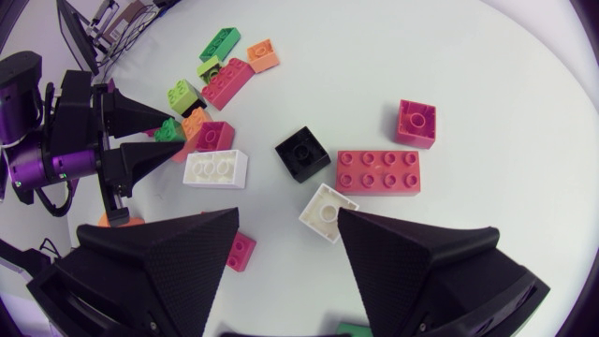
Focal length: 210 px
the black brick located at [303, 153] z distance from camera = 6.8 in.
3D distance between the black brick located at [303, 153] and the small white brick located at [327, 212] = 2.0 in.
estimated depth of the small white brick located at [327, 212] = 5.7 in.
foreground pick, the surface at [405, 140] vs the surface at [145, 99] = The surface at [405, 140].
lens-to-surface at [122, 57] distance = 22.0 in.
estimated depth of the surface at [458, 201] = 5.1 in.
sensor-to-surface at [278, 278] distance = 6.2 in.
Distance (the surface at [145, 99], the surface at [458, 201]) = 18.9 in.
